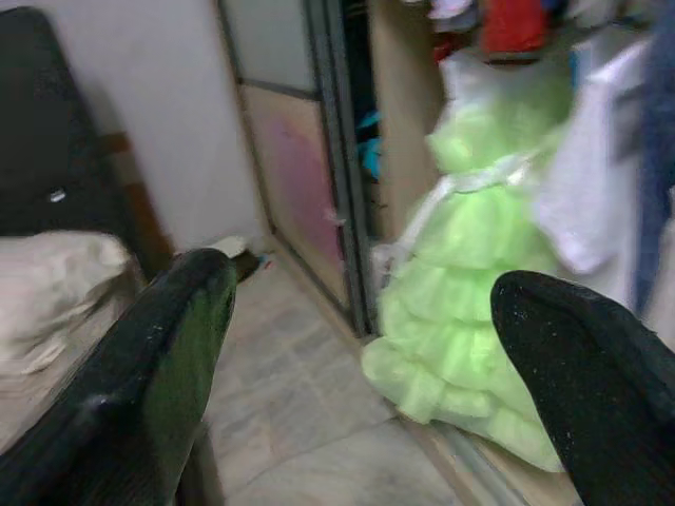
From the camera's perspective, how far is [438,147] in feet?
2.24

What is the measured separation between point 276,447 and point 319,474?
0.427 ft

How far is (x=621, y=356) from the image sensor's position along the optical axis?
63 millimetres

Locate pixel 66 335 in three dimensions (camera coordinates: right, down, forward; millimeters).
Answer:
(-515, 156, 811)

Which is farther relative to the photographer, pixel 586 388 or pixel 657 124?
pixel 657 124

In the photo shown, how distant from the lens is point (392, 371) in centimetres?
80.4

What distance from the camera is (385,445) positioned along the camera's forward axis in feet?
3.13

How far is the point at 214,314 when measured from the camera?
0.293 feet

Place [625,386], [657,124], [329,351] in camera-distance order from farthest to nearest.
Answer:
[329,351] → [657,124] → [625,386]

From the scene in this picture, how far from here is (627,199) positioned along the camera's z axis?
1.554ft

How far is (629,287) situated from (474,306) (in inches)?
9.31

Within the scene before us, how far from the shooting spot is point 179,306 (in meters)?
0.07

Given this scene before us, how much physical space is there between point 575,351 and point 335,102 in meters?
0.88

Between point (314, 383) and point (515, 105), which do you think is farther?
point (314, 383)

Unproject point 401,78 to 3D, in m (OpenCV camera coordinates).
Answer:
(0.135, -0.377, 0.920)

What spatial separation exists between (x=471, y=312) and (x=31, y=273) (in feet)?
2.66

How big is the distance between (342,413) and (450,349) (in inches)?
16.79

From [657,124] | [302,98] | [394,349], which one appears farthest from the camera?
[302,98]

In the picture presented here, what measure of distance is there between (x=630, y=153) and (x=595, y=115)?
2.50 inches

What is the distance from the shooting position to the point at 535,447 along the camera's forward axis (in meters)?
0.63

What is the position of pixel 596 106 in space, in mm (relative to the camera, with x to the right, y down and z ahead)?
(268, -152, 442)

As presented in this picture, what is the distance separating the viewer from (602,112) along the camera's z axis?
437mm

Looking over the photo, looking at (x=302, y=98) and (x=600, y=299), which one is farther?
(x=302, y=98)
